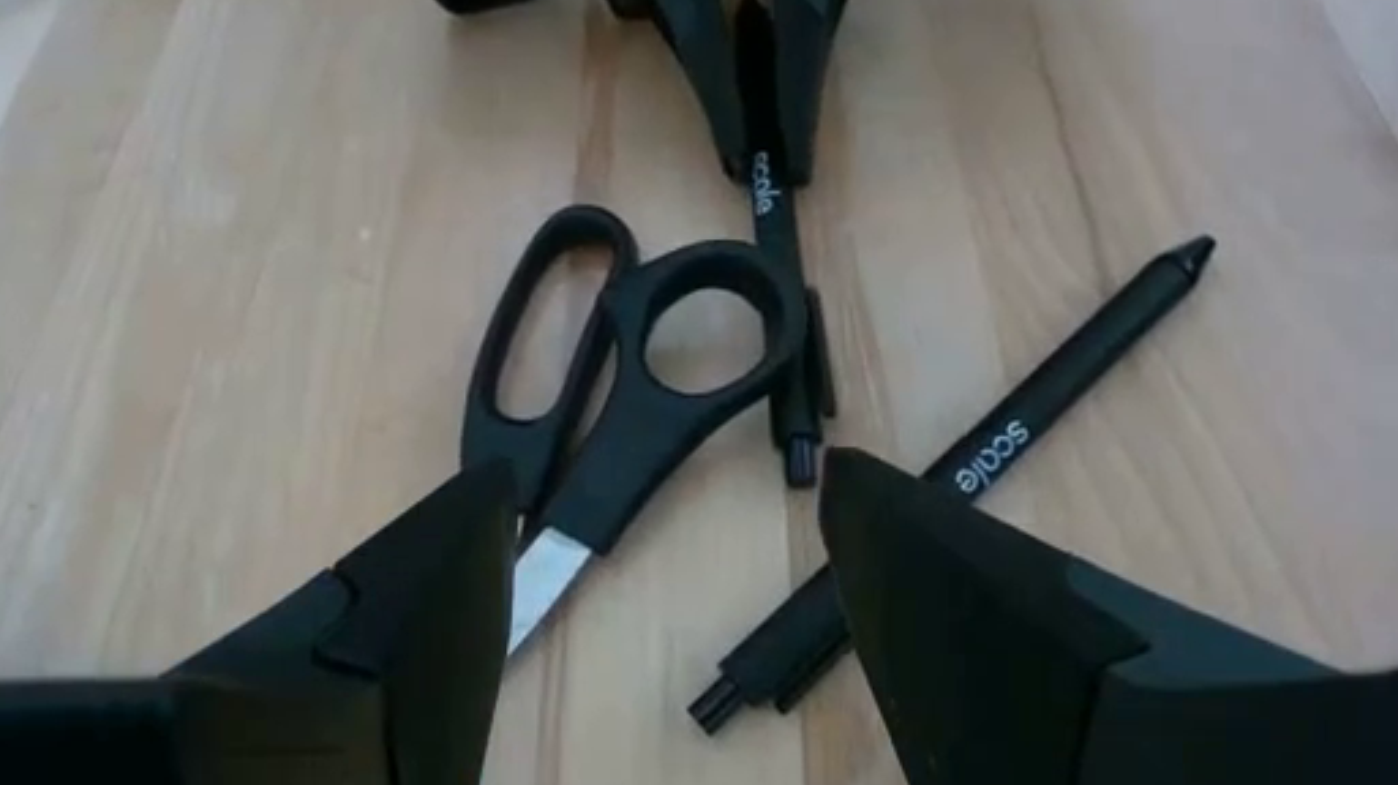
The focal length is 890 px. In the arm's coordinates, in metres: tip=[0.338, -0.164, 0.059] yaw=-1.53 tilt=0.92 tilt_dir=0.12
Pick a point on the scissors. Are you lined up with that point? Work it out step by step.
Scissors: pixel (614, 374)
Going straight down, the gripper lands at: (670, 622)
Gap right in the picture ≈ -0.009 m
Gap up in the picture ≈ 0.049 m
Picture right, in the arm's axes = (cos(yaw), sin(yaw)) = (cos(-1.53), sin(-1.53)) = (0.041, -0.999)
Picture up, in the arm's axes = (-sin(yaw), cos(yaw)) = (0.999, 0.041)
Move = gap right × picture right + gap up × picture up = -0.009 × (0.041, -0.999) + 0.049 × (0.999, 0.041) = (0.049, 0.011) m
Target = tip + move = (0.338, -0.164) + (0.049, 0.011) = (0.387, -0.153) m
Length of the move = √(0.049² + 0.011²) = 0.050 m
Lined up (within 0.02 m)? 0.050 ≥ 0.02, so no
